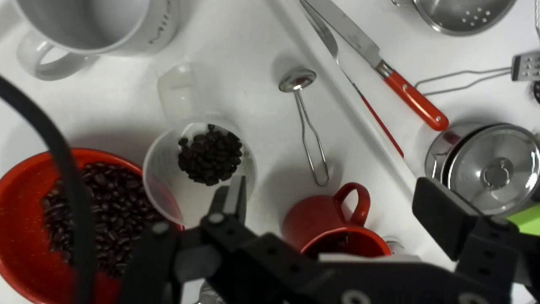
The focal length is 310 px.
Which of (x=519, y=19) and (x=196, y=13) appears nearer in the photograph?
(x=196, y=13)

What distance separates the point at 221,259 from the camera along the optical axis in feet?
0.372

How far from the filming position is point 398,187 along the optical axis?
335 millimetres

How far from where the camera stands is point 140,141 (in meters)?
0.300

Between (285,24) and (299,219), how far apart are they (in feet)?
0.593

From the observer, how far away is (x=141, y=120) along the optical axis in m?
0.295

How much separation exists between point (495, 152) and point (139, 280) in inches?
13.23

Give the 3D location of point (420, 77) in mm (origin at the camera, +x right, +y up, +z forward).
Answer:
(150, 75, 308)

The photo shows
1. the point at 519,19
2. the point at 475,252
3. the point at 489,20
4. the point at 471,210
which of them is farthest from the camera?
the point at 519,19

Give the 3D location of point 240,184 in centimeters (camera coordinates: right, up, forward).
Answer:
(-1.3, -1.5, 14.3)

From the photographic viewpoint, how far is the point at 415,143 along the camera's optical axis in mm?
329

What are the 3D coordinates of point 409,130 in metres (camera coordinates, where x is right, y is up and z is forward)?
(0.147, 0.022, 0.325)

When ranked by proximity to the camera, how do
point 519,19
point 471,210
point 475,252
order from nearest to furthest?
point 475,252 → point 471,210 → point 519,19

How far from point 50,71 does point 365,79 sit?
27.2 centimetres

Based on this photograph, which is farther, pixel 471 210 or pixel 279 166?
pixel 279 166

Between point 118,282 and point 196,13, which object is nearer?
point 196,13

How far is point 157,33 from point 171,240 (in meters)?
0.184

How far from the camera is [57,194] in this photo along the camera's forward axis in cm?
29.1

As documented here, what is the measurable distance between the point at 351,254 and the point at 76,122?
300mm

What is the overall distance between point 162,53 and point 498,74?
0.331 metres

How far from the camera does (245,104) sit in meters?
0.301

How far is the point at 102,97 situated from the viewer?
28.5cm

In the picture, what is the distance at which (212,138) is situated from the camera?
0.976ft
